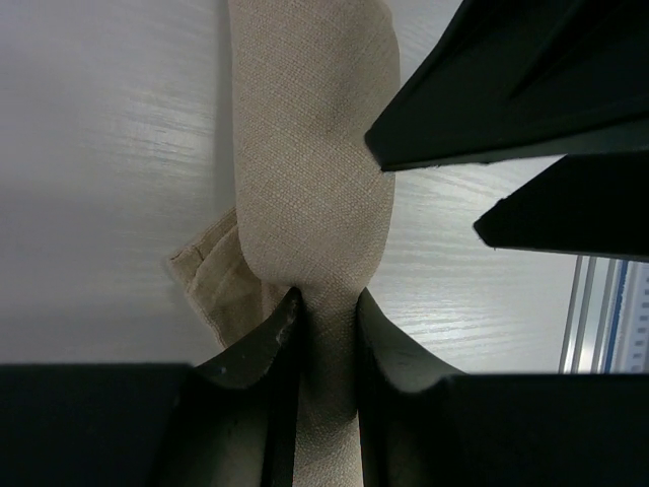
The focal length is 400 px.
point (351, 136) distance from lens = 5.0 in
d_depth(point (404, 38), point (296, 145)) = 1.8 in
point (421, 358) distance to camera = 3.3 in
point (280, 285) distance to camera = 5.3 in
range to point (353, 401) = 5.2 in
